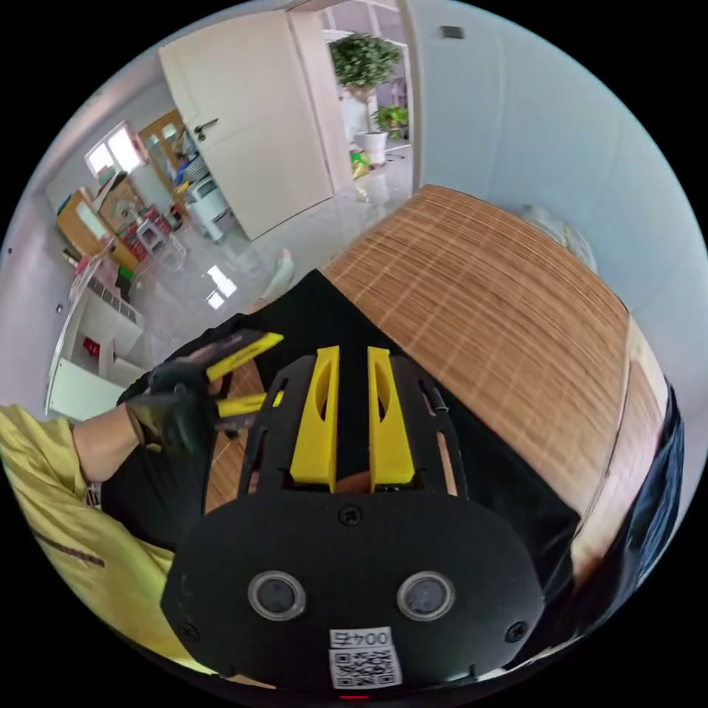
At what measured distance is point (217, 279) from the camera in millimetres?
1554

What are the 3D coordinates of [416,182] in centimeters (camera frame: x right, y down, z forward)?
(41.2, -122.7, 107.2)

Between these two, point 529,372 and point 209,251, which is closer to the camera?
point 529,372

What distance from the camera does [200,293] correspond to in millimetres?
1527

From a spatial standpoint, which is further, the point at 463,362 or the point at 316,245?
the point at 316,245

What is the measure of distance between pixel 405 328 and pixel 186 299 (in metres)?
2.149

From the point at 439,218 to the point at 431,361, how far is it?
44.0 centimetres

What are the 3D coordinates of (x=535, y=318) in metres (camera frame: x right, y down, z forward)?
(0.387, -0.092, 0.341)

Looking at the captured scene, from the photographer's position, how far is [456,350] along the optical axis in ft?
1.121

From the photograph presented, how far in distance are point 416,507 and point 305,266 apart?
1571 millimetres

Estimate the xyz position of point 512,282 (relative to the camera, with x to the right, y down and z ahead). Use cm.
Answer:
(36.5, -18.3, 37.8)

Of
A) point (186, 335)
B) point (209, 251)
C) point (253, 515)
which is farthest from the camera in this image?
point (209, 251)

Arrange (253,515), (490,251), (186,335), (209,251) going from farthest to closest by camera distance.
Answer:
(209,251) > (186,335) > (490,251) > (253,515)

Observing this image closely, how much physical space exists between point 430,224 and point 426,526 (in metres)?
0.624

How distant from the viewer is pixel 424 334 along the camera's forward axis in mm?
360

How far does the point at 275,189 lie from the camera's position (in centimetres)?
141.6

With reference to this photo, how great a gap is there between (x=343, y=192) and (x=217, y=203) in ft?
4.502

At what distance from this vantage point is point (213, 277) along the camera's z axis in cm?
157.8

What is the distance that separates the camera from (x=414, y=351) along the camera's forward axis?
0.351 m

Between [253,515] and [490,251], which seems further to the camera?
[490,251]

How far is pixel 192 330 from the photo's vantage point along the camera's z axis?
1.380 m

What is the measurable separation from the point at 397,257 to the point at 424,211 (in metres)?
0.233

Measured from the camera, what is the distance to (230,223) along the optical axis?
192.5 cm
